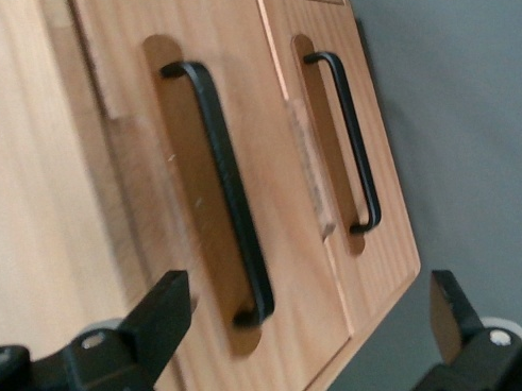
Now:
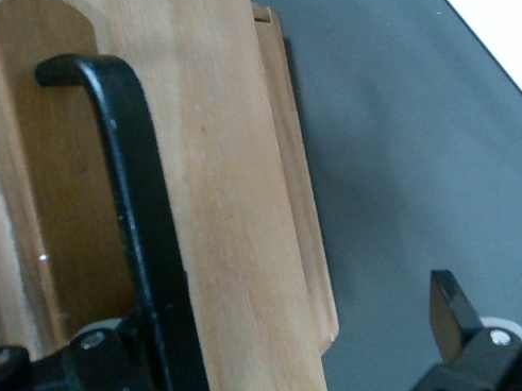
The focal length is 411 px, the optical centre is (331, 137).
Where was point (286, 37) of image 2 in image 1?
[358, 19]
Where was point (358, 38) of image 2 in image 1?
[423, 11]
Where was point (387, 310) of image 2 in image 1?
[465, 242]
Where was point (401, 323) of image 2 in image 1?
[478, 251]
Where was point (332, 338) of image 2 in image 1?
[418, 270]
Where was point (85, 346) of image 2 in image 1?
on the gripper
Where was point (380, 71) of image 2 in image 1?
[444, 36]
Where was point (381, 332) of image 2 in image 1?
[460, 261]
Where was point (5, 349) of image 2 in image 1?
on the gripper
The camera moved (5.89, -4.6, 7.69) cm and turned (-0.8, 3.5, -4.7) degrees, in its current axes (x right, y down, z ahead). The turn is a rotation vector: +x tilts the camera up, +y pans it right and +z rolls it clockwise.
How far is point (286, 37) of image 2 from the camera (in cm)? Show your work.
Same point in image 1: (358, 19)
Lens distortion: small
Corrected for the turn = (358, 19) rotated by (0.8, -3.5, 4.7) degrees = (343, 15)
Parallax in x = 343 - 286 = 57 px
Pixels from centre = 343 - 331 = 12 px
Depth = (focal length × move right - pixels from centre × move ahead) / parallax = (411 × 5.89 - 12 × 7.69) / 57 = (2420.79 - 92.28) / 57 = 2328.51 / 57 = 40.9 cm
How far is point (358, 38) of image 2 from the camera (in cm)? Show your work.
Same point in image 1: (423, 11)
Lens distortion: small
Corrected for the turn = (423, 11) rotated by (0.8, -3.5, 4.7) degrees = (407, 13)
Parallax in x = 407 - 358 = 49 px
Pixels from centre = 407 - 331 = 76 px
Depth = (focal length × move right - pixels from centre × move ahead) / parallax = (411 × 5.89 - 76 × 7.69) / 49 = (2420.79 - 584.44) / 49 = 1836.35 / 49 = 37.5 cm
